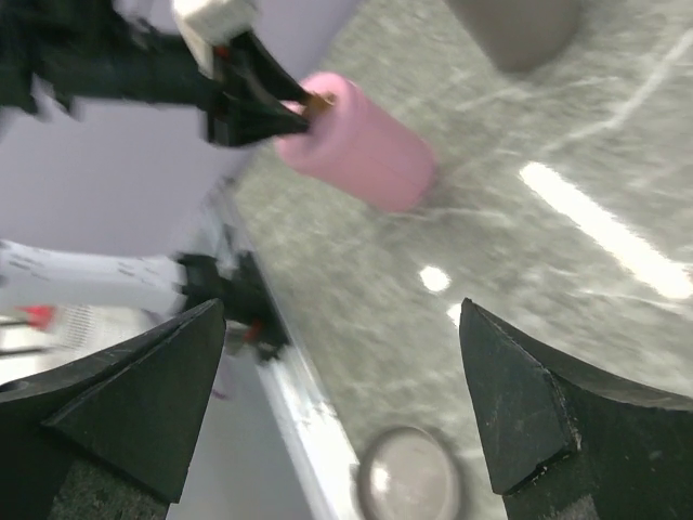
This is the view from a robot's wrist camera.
the depth at the lid at pixel (410,477)? Report lengths in m.
about 0.448 m

The surface at (231,98) nearer to the lens than the surface at (607,134)? Yes or no?
yes

Give me the depth of the surface at (43,206). Report lengths in m.
about 0.726 m

